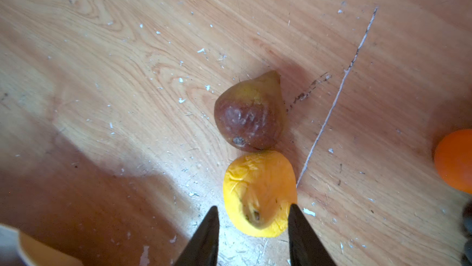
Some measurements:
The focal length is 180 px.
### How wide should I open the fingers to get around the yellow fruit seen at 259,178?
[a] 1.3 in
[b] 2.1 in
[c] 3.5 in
b

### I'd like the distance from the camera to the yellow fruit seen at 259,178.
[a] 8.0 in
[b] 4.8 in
b

